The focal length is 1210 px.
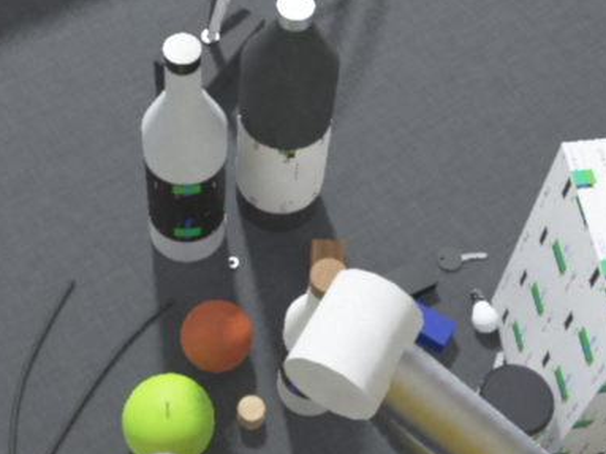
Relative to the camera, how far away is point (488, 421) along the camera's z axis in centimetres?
85.8

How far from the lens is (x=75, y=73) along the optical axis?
1.325 meters

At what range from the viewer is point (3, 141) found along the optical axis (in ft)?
4.188

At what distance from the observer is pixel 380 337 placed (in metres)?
0.810

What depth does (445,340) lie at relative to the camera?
117.5 centimetres

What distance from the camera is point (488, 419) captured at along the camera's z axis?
85.8 cm

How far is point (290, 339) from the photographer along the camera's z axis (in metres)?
1.037

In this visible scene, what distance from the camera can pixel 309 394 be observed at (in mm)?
848
